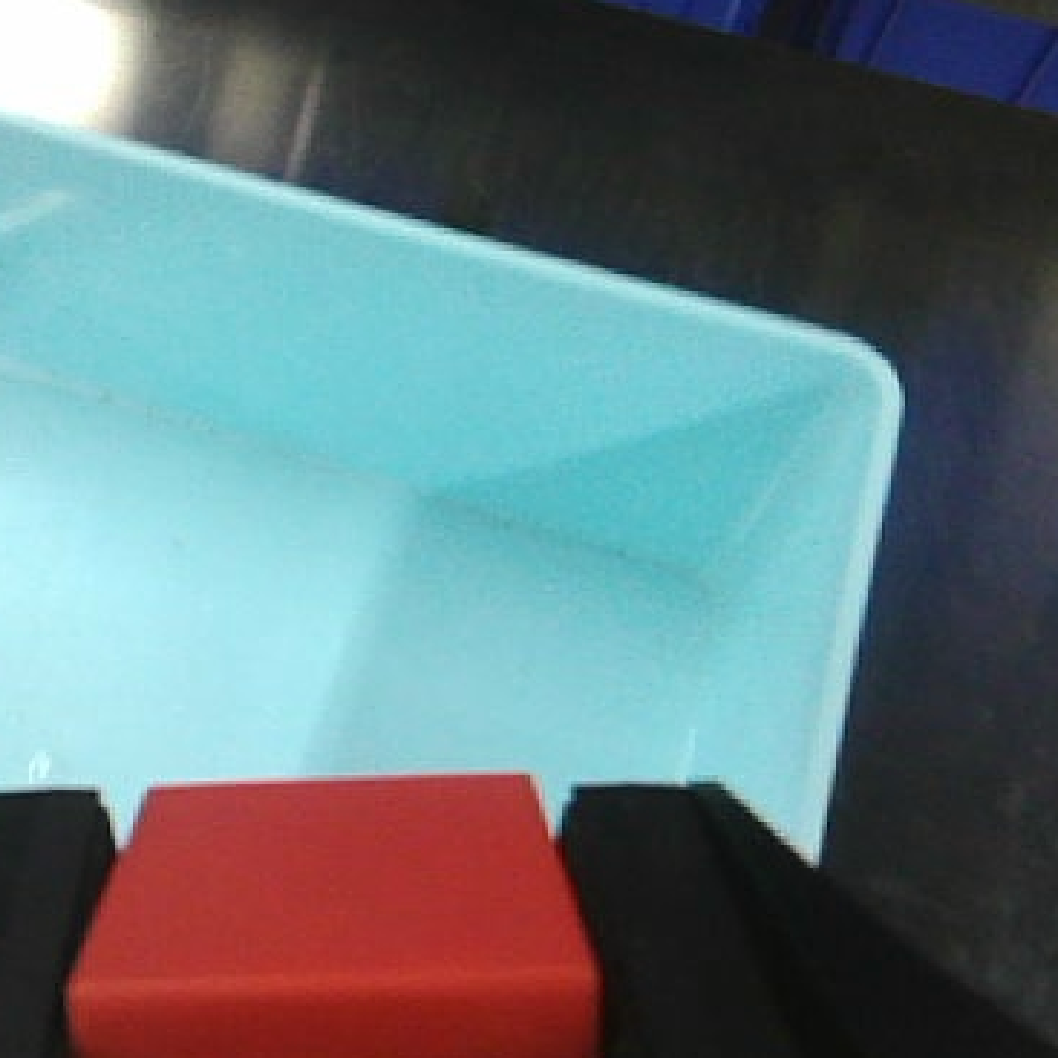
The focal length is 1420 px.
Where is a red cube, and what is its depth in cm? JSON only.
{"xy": [332, 993], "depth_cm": 9.3}
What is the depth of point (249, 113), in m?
0.476
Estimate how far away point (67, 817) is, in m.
0.108
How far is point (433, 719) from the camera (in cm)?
36.8
